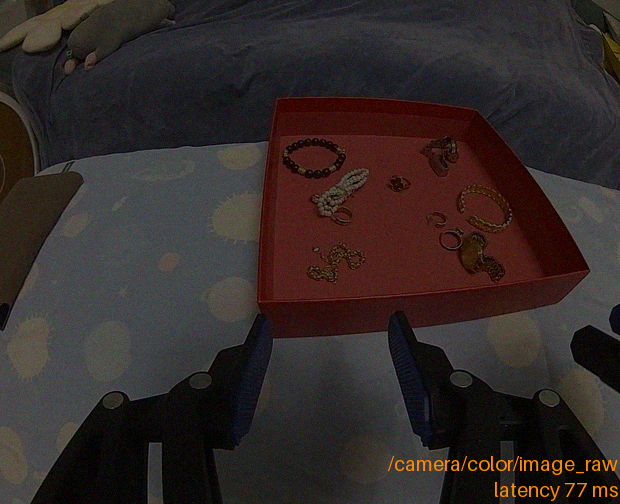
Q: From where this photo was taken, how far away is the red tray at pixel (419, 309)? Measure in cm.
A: 17.2 cm
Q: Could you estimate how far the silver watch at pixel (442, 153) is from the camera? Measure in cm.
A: 31.0 cm
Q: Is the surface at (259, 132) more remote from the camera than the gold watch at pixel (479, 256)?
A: Yes
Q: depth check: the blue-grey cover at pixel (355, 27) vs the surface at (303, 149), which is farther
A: The blue-grey cover at pixel (355, 27)
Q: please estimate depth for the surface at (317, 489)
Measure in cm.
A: 13.5 cm
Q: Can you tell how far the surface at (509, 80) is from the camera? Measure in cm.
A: 59.8 cm
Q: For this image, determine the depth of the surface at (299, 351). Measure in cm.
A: 18.8 cm
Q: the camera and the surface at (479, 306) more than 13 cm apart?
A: Yes
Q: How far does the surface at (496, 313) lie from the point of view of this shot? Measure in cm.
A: 19.4 cm
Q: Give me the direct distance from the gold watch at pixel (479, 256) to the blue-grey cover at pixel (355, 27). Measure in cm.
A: 78.3 cm
